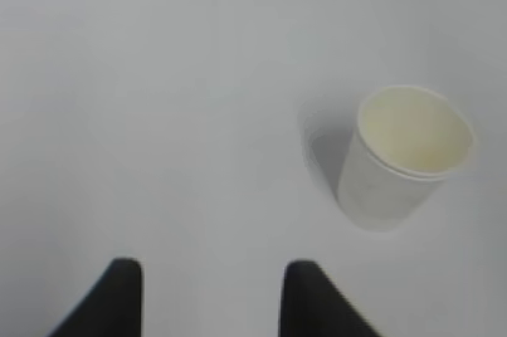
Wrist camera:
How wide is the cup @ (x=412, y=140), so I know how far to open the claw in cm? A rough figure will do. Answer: 6 cm
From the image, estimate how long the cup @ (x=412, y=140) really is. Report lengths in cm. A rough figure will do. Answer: 10 cm
